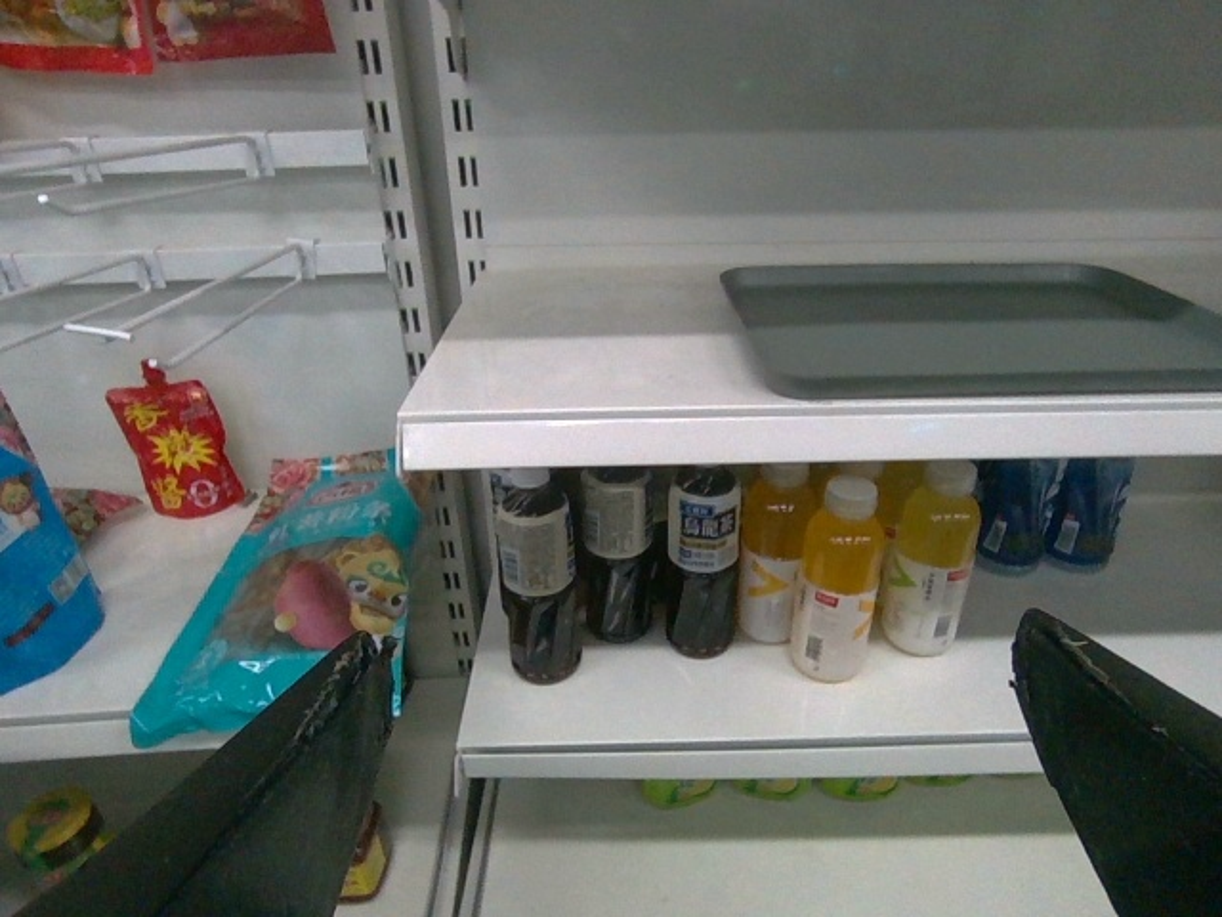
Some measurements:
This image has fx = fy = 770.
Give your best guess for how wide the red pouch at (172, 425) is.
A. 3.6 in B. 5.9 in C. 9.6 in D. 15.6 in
A

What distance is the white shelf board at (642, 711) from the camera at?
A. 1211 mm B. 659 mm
B

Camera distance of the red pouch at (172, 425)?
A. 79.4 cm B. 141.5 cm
A

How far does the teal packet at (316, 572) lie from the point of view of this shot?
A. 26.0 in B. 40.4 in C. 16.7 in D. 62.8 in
A

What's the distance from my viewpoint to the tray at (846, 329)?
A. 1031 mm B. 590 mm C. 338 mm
B

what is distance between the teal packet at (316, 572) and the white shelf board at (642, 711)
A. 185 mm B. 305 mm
B

